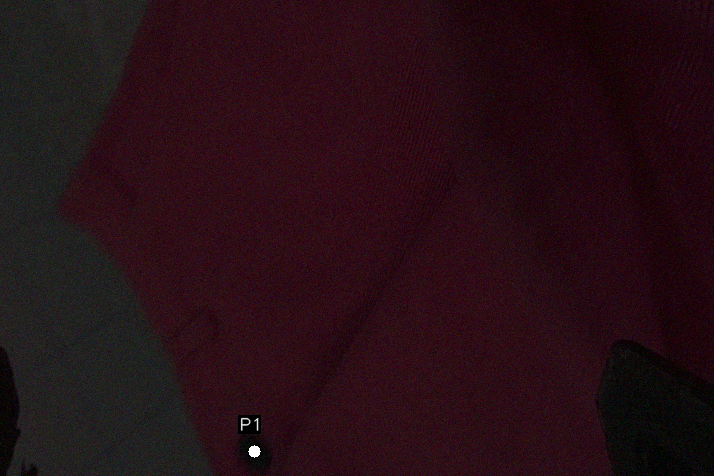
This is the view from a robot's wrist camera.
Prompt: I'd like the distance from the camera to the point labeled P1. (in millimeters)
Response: The camera is 308 mm from the point labeled P1.

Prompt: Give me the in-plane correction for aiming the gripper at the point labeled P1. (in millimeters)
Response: The move is 24 mm left and 194 mm down.

